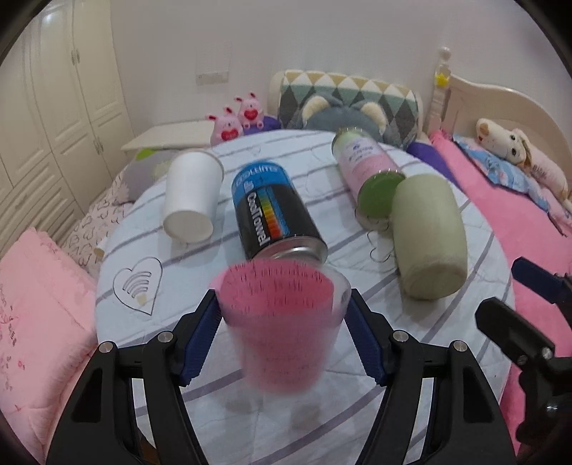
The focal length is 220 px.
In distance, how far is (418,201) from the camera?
6.65 inches

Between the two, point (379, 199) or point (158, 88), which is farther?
point (158, 88)

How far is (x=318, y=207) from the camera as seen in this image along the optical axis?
257mm

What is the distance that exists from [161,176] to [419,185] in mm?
1060

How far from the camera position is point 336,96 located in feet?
2.712

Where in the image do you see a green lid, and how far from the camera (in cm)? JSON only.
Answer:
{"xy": [382, 195], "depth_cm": 21.6}

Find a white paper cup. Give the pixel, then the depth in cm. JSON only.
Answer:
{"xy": [191, 200], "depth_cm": 19.2}

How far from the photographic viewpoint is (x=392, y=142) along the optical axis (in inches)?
31.70

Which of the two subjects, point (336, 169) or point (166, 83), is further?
point (166, 83)

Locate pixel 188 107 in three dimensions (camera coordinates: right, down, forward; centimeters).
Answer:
(-65.0, -89.6, 126.1)

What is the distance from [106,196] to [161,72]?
0.947 m

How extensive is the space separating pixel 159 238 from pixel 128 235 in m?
0.053

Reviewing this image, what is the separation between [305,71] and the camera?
34.99 inches

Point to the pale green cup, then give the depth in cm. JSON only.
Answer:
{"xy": [427, 239], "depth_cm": 14.5}

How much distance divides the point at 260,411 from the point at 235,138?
705mm

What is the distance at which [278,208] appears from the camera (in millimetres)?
165

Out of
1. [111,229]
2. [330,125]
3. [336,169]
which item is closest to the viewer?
[336,169]

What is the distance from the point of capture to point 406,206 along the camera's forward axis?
6.99 inches

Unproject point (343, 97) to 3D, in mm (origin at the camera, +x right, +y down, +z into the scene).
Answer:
(280, -618, 822)

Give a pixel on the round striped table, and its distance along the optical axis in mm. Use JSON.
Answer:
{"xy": [447, 339], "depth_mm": 134}

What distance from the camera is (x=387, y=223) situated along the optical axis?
237mm
